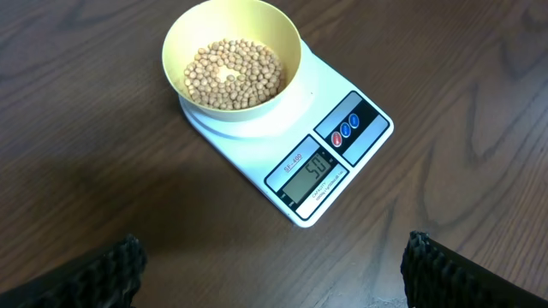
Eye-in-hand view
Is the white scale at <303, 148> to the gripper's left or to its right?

Right

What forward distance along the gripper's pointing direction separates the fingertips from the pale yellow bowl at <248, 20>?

Roughly 23.7cm

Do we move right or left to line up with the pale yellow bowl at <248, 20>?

Left

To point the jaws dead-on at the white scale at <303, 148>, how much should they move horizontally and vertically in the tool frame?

Right: 2.7cm and down: 4.3cm

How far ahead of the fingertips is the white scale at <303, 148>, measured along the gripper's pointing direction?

Roughly 17.8cm

